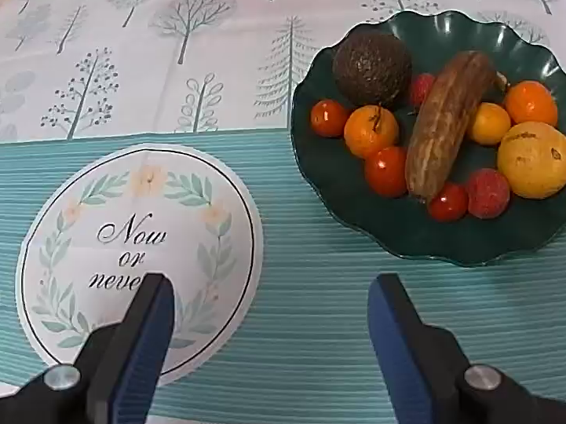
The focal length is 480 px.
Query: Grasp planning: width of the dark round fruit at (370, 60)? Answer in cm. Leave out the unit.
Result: 5.9
